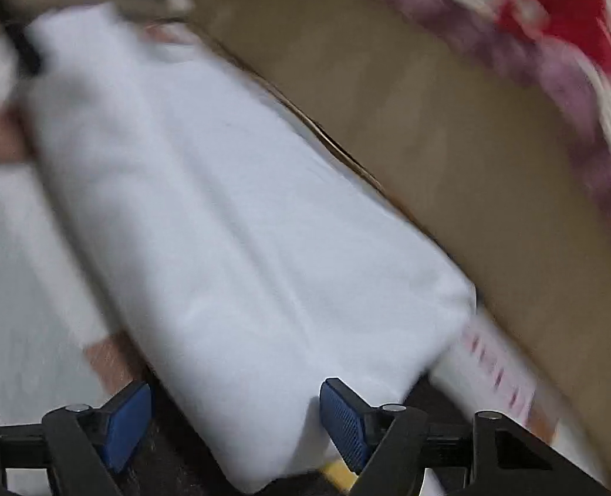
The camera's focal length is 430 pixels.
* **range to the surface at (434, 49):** 42.6 cm
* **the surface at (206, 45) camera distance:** 55.6 cm
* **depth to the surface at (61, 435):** 7.2 cm
